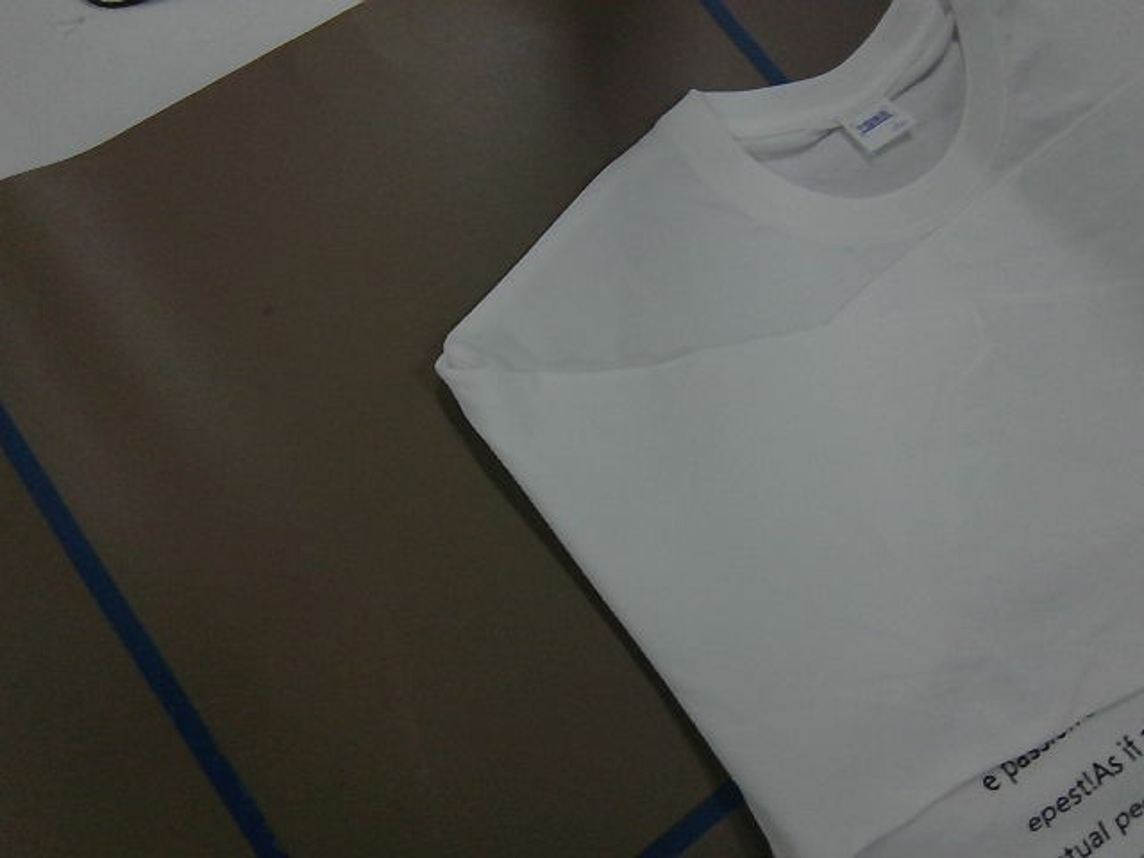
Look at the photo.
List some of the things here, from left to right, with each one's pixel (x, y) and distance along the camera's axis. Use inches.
1. white paper sheet: [75, 75]; 20.2 in
2. white t-shirt: [830, 388]; 15.1 in

